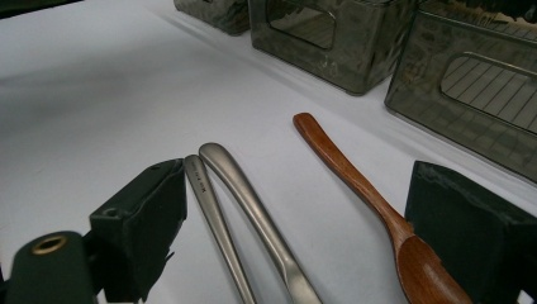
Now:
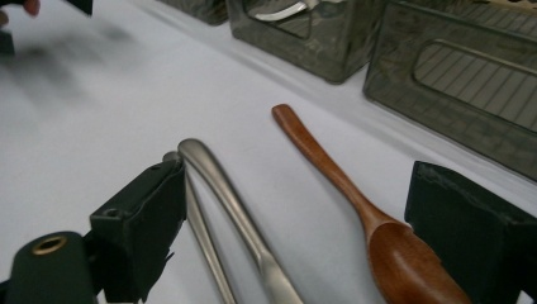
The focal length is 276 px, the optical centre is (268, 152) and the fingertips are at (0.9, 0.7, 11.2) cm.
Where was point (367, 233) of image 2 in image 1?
[395, 245]
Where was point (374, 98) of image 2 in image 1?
[396, 110]
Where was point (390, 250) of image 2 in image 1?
[421, 263]
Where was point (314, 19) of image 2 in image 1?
[338, 31]
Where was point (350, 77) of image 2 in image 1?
[371, 89]
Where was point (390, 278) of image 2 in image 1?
[421, 294]
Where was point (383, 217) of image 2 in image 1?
[410, 229]
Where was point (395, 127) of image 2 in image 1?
[418, 139]
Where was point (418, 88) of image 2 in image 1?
[443, 100]
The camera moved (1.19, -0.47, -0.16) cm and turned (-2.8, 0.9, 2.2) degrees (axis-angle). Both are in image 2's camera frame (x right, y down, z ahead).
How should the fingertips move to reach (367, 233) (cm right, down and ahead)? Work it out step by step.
Same point in image 1: (395, 245)
Lens distortion: small
With the camera's turn undone = (395, 245) rotated by (2.8, -0.9, -2.2) degrees = (391, 225)
Disparity in x = 391 - 367 = 24 px
Pixels from centre = 391 - 268 = 123 px
Depth = (focal length * move right - pixels from centre * move ahead) / disparity = (276 * 1.19 - 123 * (-0.16)) / 24 = (328.44 - (-19.68)) / 24 = 348.12 / 24 = 14.5 cm
Right of the camera = (x - centre x) * depth / focal length = (367 - 268) * 14.5 / 276 = 5.2 cm
Down from the camera = (y - centre y) * depth / focal length = (233 - 152) * 14.5 / 276 = 4.3 cm
From the fingertips = (right, down, depth) - fingertips = (5.2, 4.3, 14.5) - (0.9, 0.7, 11.2) = (4.3, 3.6, 3.3) cm
Between the fingers? no
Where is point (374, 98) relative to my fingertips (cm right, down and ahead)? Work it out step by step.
Same point in image 1: (396, 110)
Lens distortion: small
With the camera's turn undone = (396, 110) rotated by (2.8, -0.9, -2.2) degrees = (390, 92)
Disparity in x = 390 - 374 = 16 px
Pixels from centre = 390 - 268 = 122 px
Depth = (focal length * move right - pixels from centre * move ahead) / disparity = (276 * 1.19 - 122 * (-0.16)) / 16 = (328.44 - (-19.52)) / 16 = 347.96 / 16 = 21.7 cm
Right of the camera = (x - centre x) * depth / focal length = (374 - 268) * 21.7 / 276 = 8.3 cm
Down from the camera = (y - centre y) * depth / focal length = (98 - 152) * 21.7 / 276 = -4.2 cm
From the fingertips = (right, down, depth) - fingertips = (8.3, -4.2, 21.7) - (0.9, 0.7, 11.2) = (7.4, -4.9, 10.5) cm
Between the fingers? no
